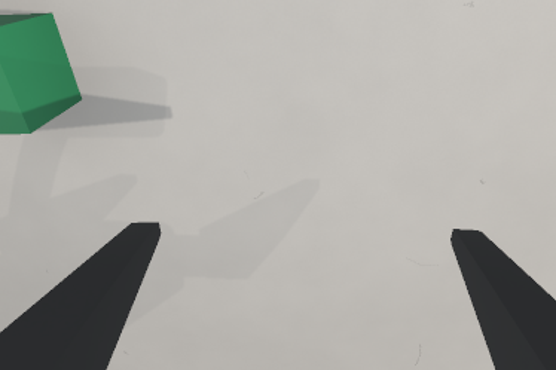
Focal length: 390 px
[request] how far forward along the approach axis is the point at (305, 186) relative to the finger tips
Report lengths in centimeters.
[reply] about 7.6 cm
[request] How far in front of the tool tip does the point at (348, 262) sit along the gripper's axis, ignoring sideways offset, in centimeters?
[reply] about 7.5 cm
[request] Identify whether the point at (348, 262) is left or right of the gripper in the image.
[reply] right
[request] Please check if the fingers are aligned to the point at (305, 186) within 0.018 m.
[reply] no
